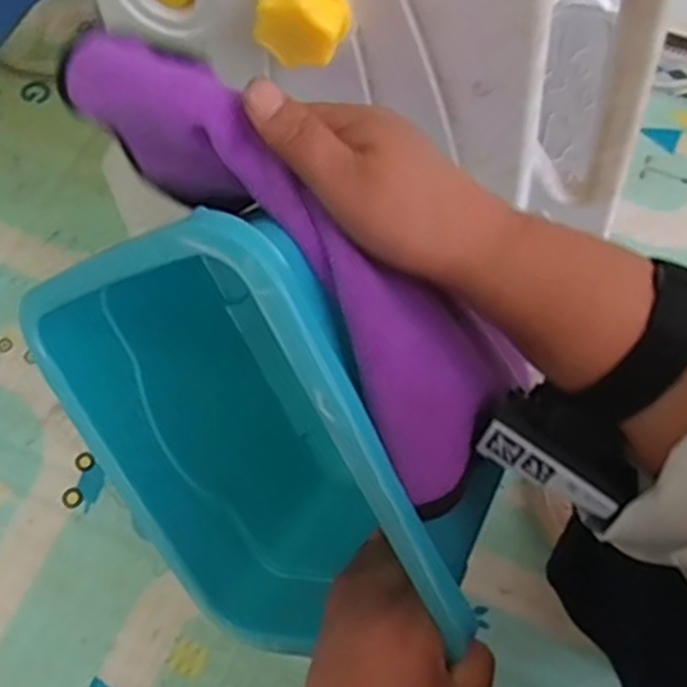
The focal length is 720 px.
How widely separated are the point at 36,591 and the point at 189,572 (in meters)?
0.410

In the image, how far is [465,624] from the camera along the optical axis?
1.039ft

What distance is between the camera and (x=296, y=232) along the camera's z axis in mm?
302

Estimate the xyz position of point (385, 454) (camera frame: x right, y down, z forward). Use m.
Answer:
(0.017, 0.046, 0.298)

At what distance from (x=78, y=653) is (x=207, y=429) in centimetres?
46.3

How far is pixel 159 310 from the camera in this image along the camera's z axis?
0.398 meters

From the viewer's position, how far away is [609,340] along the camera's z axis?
27.6 centimetres

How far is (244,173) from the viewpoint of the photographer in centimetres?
30.4

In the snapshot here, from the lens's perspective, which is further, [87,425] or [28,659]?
[28,659]

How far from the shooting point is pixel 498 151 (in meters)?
0.470

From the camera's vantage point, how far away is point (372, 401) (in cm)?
30.2

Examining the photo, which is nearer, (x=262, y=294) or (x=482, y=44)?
(x=262, y=294)

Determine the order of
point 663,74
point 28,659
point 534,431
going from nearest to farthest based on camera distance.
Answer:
point 534,431, point 28,659, point 663,74

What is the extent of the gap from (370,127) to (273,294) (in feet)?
0.262

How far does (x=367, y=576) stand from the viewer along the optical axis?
13.89 inches

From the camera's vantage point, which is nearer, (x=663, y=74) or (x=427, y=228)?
(x=427, y=228)

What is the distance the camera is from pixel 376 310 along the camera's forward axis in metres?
0.299

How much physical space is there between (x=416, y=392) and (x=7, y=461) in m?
0.676

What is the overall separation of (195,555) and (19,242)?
66.0cm

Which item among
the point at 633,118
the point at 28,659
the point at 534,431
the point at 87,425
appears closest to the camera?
the point at 534,431

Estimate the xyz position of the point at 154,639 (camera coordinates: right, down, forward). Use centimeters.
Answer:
(-19.3, 30.2, 73.9)

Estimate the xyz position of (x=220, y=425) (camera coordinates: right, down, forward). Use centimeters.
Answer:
(-7.1, 4.7, 41.7)

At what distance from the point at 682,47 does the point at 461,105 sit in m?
0.657
